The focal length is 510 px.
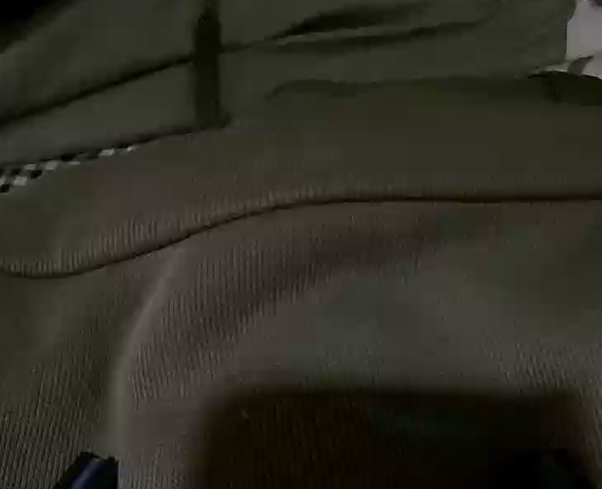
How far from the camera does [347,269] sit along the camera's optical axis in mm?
138

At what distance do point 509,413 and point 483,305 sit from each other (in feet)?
0.101

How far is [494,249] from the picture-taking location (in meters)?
0.139

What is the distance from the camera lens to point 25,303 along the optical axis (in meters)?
0.143

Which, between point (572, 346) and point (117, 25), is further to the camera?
point (117, 25)

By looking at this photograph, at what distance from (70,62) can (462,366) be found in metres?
0.217

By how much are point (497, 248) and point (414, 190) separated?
0.030m

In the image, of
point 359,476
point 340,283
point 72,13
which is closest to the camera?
point 359,476

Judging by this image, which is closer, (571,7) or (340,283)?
(340,283)

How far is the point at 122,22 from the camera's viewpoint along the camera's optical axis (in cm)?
21.9

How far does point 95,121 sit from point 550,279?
0.720 ft

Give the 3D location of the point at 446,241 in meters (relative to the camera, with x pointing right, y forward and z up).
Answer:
(0.042, 0.142, 0.001)

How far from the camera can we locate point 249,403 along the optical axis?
11.6cm

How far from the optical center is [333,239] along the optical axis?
0.143m

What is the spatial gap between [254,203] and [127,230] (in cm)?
4.1

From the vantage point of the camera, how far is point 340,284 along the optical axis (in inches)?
5.34

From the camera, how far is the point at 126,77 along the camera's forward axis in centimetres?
23.1

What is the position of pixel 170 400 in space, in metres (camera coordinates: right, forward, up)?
(-0.033, 0.119, -0.038)

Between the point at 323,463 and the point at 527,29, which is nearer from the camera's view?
the point at 323,463

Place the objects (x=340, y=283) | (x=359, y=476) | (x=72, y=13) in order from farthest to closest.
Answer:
(x=72, y=13) > (x=340, y=283) > (x=359, y=476)

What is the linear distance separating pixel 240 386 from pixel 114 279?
0.057 m

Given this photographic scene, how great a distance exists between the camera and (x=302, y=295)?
134 mm

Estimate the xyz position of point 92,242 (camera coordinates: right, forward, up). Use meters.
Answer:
(-0.066, 0.152, 0.002)
